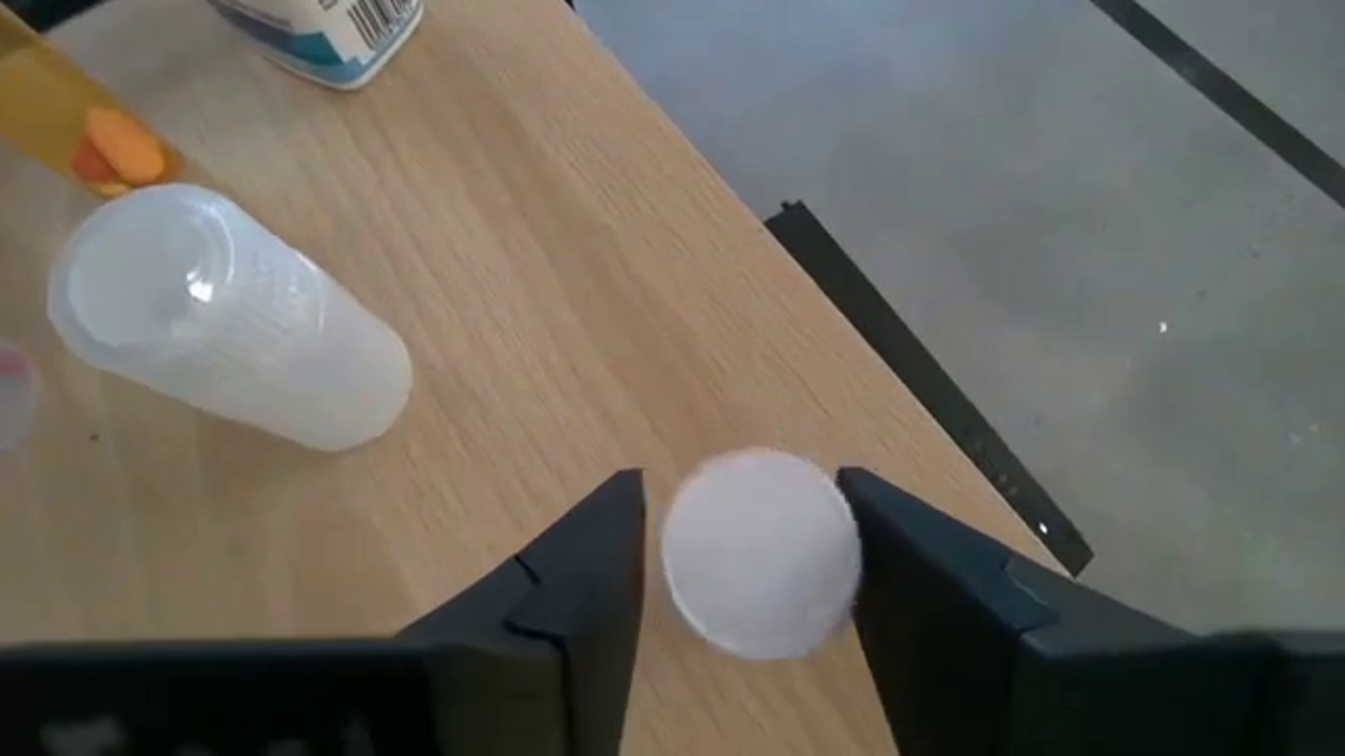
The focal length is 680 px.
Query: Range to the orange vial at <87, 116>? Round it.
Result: ~6 inches
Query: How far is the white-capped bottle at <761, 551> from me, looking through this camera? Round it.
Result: ~3 inches
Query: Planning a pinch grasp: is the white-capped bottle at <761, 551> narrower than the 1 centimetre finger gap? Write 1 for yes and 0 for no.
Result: 0
